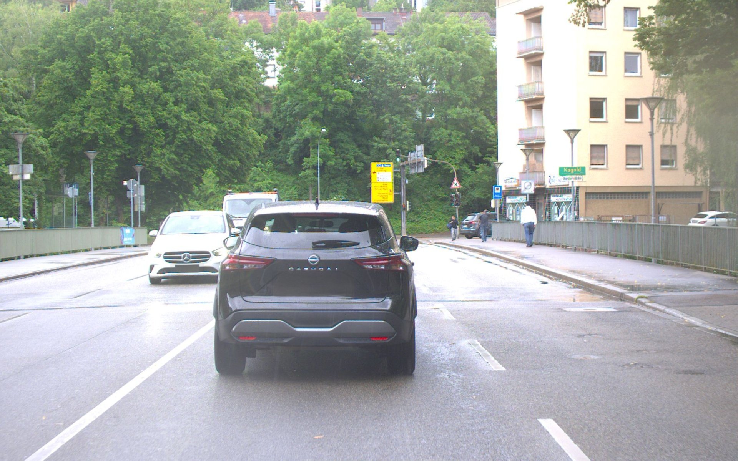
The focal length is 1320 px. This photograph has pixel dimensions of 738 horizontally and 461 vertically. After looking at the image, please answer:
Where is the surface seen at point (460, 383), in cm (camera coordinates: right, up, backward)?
(84, -140, -1170)

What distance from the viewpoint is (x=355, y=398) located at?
10.8 meters

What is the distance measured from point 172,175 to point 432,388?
6971 centimetres

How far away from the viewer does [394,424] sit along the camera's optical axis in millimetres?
9388

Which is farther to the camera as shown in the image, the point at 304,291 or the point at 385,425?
the point at 304,291

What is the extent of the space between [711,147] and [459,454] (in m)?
63.8

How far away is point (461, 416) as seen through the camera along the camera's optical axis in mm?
9957

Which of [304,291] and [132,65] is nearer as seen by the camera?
[304,291]

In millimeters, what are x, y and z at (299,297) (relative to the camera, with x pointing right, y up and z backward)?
(-564, -602, -11050)

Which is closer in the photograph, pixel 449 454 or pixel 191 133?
pixel 449 454

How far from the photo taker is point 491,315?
63.0 feet

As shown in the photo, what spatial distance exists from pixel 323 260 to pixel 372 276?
440 millimetres

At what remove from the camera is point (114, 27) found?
79783 millimetres

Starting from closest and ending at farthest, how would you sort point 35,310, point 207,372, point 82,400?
point 82,400 < point 207,372 < point 35,310

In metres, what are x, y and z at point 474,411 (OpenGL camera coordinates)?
(0.85, -1.46, -10.41)

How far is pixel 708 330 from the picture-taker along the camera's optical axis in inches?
665

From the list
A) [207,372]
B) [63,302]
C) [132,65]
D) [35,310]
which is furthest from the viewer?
[132,65]

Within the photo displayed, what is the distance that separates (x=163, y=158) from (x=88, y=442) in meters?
71.7

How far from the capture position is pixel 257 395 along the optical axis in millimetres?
10968

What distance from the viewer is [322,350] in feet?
36.2

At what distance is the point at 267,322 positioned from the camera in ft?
36.1

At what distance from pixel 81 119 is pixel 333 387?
68518 millimetres

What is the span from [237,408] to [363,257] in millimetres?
1746
